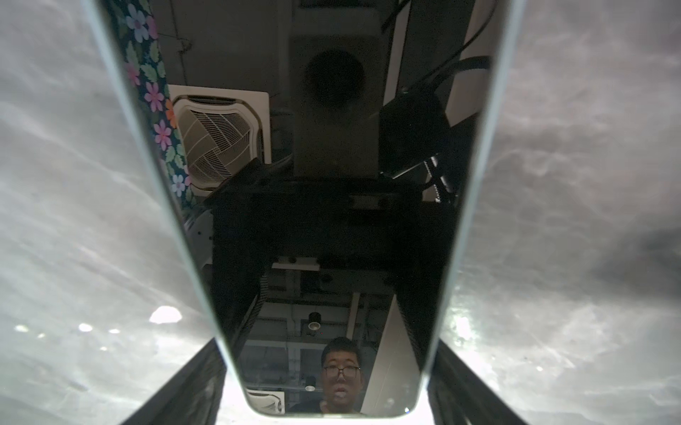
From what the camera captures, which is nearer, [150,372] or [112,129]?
[112,129]

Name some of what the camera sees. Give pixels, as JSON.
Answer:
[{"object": "phone", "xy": [332, 220]}]

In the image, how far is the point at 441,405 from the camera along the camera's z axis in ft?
0.273

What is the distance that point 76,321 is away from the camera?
91mm

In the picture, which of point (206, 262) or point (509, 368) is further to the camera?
point (509, 368)

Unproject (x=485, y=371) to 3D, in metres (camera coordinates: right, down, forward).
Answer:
(0.063, 0.058, 0.094)

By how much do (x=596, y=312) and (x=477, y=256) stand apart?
0.159 feet

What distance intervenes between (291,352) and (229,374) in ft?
0.086

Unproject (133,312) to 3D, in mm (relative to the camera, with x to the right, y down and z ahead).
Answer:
(-71, 33, 87)

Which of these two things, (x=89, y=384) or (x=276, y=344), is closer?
(x=276, y=344)

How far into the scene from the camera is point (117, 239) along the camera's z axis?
0.236 ft

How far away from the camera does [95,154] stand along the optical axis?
60 millimetres

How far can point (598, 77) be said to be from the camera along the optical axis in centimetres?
4.9

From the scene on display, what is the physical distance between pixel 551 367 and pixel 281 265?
0.363 feet

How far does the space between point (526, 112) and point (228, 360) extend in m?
0.107

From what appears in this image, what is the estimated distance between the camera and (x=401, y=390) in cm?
8.3

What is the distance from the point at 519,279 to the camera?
0.073 meters

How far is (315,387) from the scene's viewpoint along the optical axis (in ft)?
0.276
